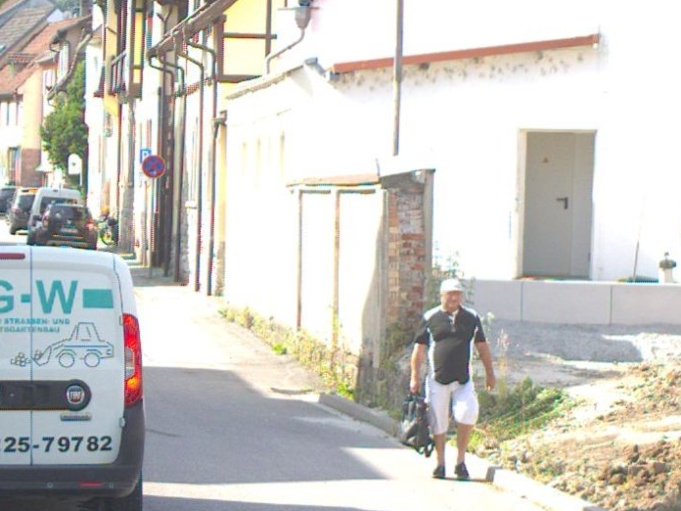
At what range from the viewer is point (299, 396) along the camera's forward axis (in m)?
38.8

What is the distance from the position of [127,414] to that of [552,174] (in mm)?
26548

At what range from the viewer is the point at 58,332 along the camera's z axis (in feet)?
67.0

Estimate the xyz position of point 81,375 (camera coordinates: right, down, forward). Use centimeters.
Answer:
(-158, 72, 2040)

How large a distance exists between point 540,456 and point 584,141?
18.9 metres

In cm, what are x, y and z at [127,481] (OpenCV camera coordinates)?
(-129, 136, 2035)

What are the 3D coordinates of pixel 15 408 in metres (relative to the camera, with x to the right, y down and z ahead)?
(-1.96, 0.92, 20.11)

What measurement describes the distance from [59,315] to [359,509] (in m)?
4.74

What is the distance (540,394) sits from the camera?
3292 centimetres

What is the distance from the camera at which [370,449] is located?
3159 cm

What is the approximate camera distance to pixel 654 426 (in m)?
30.8

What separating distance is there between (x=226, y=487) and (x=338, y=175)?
22433mm

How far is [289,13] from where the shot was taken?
70529 millimetres

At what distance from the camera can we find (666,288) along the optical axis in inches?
1475

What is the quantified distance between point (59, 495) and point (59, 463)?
0.20 metres

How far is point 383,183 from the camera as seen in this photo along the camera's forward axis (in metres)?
40.1

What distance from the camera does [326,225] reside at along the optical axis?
46.4 m

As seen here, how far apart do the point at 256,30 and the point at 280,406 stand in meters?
34.2
